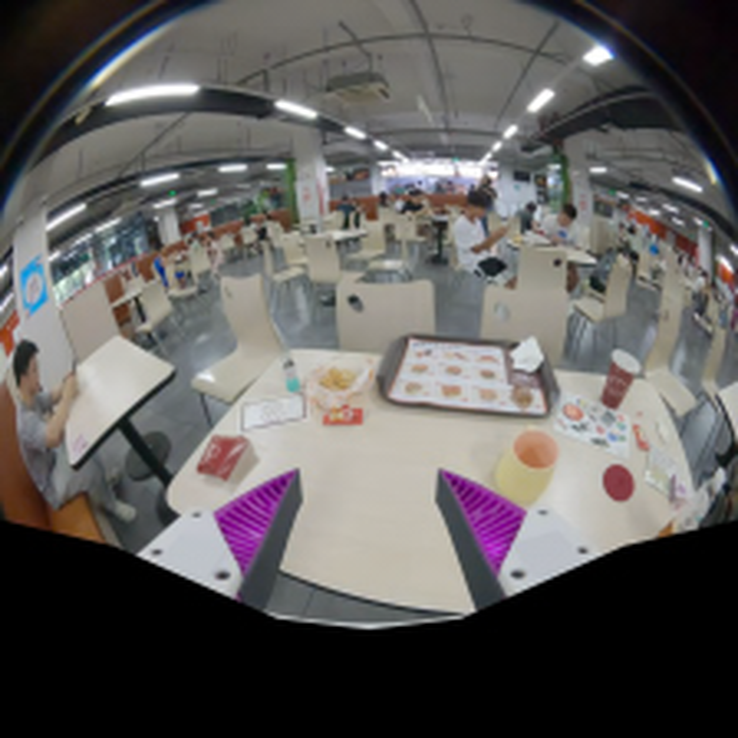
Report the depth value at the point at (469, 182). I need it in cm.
The depth of the point at (469, 182) is 627.8cm.
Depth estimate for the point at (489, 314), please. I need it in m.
The point at (489, 314) has a depth from the camera of 0.892m.
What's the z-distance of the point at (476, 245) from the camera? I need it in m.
Looking through the camera, the point at (476, 245) is about 2.305m away.
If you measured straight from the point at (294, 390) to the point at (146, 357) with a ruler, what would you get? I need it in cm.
Taking depth into account, the point at (294, 390) and the point at (146, 357) are 89.8cm apart.
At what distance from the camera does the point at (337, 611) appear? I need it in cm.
The z-distance from the camera to the point at (337, 611) is 83.1cm.
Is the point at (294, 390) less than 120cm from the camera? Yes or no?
Yes.
